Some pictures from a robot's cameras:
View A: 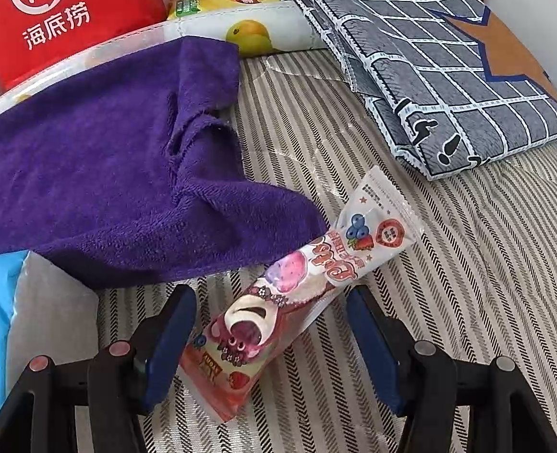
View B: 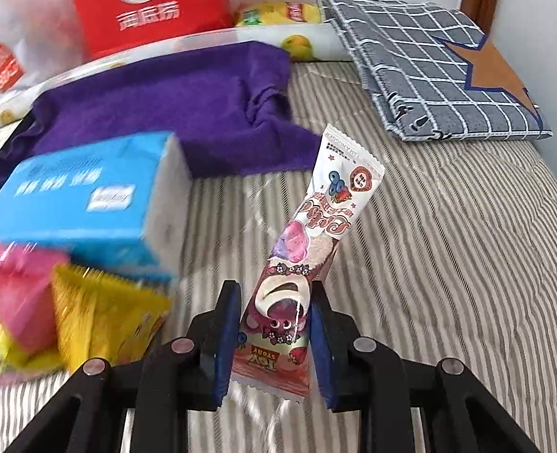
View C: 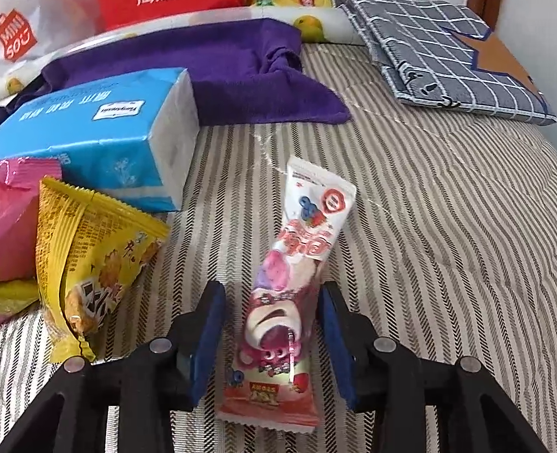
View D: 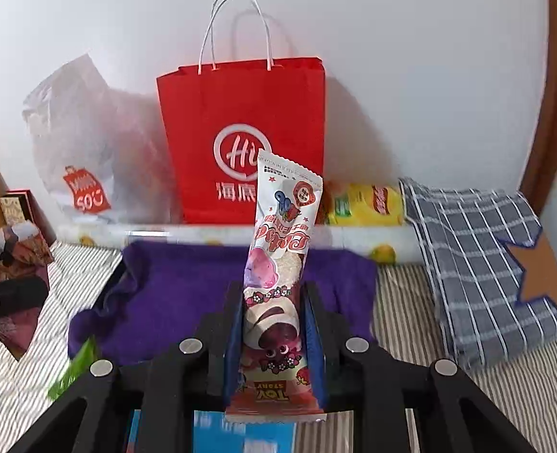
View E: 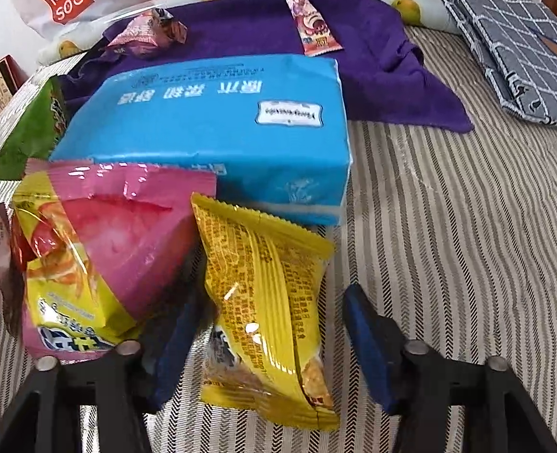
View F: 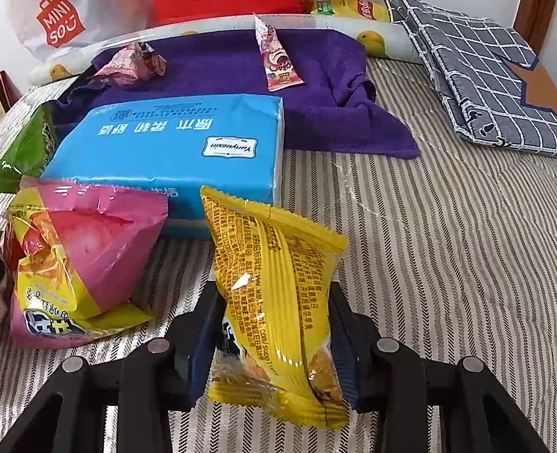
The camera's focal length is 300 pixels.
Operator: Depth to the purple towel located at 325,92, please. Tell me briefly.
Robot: Close to 10.6 inches.
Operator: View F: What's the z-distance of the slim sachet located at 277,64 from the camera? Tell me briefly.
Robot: 11.1 inches, roughly.
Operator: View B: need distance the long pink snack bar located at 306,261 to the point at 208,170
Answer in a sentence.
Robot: They're about 5.4 inches apart.
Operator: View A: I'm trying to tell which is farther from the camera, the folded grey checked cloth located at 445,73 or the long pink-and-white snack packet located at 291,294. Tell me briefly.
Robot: the folded grey checked cloth
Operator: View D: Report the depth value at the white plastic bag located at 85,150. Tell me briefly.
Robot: Close to 14.6 inches.
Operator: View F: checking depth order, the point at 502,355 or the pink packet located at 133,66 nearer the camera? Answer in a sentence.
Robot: It looks like the point at 502,355 is nearer.
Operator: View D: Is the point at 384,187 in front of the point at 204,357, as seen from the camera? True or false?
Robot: false
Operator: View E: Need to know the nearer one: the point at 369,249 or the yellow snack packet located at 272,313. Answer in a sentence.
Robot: The closer one is the yellow snack packet located at 272,313.
